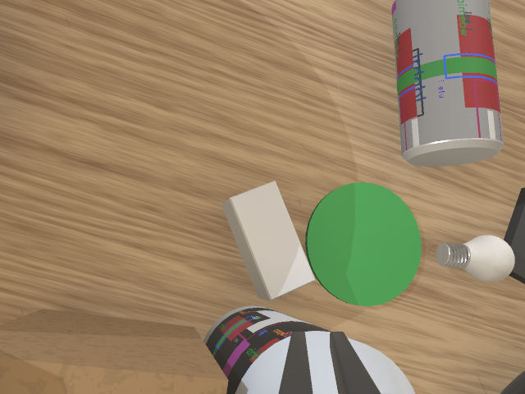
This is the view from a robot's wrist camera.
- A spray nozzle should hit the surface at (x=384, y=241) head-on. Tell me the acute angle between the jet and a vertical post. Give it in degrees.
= 0
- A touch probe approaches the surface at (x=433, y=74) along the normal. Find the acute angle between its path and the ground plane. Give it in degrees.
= 43
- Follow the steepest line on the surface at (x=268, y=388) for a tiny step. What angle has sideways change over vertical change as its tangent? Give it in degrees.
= 28
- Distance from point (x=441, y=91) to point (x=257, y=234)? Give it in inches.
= 6.0
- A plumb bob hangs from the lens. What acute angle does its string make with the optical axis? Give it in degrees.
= 16
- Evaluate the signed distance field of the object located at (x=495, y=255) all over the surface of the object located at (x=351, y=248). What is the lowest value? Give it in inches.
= 0.4
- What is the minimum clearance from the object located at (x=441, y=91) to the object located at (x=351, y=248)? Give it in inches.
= 0.9
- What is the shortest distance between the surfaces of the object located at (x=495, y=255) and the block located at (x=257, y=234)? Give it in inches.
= 4.0
